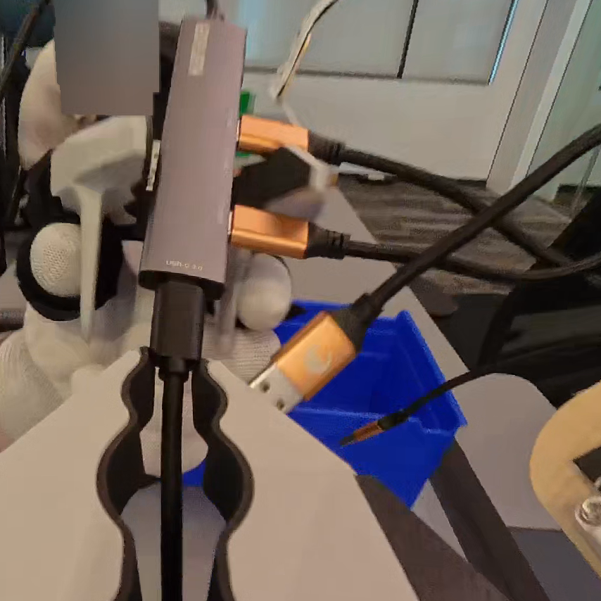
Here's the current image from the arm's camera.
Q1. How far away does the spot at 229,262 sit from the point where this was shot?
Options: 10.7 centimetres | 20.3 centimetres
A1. 20.3 centimetres

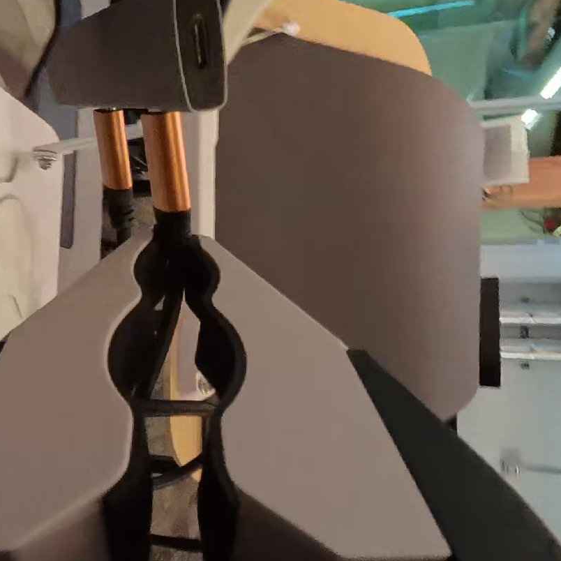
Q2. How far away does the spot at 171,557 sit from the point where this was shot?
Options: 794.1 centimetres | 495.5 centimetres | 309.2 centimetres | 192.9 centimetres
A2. 309.2 centimetres

